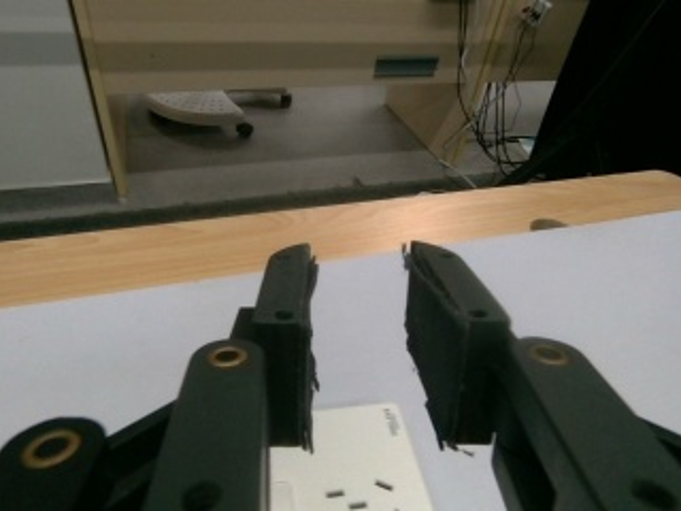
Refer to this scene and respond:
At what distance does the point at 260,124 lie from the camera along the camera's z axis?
1.862 m

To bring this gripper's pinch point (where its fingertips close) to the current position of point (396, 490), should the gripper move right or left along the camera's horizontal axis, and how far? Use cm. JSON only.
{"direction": "right", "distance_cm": 2.3}

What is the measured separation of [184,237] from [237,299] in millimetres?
106

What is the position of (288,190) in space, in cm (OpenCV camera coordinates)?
(-17.6, -21.6, 153.4)

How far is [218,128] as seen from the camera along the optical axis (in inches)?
70.52

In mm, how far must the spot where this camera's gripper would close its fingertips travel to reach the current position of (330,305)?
216

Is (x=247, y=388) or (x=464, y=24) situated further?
(x=464, y=24)

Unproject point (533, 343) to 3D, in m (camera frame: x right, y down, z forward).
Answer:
(0.030, 0.014, 0.074)

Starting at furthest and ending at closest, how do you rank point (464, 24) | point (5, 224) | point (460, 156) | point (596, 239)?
point (460, 156), point (464, 24), point (5, 224), point (596, 239)

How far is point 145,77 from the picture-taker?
1212mm

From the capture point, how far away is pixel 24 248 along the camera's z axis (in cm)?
35.6

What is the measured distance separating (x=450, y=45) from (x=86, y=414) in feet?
4.831

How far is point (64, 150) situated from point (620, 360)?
53.97 inches

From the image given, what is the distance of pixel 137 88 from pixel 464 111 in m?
1.064

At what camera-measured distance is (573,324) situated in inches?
13.58

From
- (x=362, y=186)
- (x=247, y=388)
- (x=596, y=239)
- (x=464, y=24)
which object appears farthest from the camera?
(x=362, y=186)

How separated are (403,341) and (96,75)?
1189mm

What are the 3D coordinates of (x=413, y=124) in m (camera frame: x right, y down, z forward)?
(0.300, -0.542, 1.933)

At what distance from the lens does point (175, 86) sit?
125.7 cm

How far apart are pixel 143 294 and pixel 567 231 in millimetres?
368

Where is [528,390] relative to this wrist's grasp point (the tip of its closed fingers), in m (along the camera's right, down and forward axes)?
(0.023, 0.011, -0.048)

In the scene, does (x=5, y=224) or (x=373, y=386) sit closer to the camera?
(x=373, y=386)

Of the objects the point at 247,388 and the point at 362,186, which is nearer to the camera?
the point at 247,388

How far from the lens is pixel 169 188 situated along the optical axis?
1458 millimetres

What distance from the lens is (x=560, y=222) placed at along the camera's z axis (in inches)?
18.90

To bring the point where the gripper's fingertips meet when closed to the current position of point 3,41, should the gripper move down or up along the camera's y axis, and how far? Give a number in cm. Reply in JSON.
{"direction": "up", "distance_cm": 50.8}

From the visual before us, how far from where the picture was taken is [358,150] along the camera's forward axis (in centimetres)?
179.6
